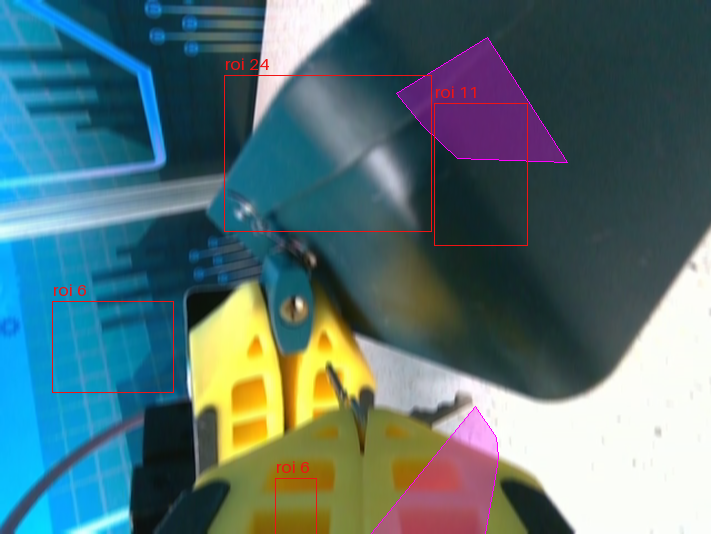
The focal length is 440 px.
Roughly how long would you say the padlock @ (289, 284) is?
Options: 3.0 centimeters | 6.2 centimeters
3.0 centimeters

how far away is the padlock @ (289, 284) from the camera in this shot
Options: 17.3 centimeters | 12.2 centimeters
12.2 centimeters

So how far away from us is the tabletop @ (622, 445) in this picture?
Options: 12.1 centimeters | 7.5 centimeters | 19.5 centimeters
19.5 centimeters

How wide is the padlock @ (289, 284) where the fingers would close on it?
1.3 centimeters

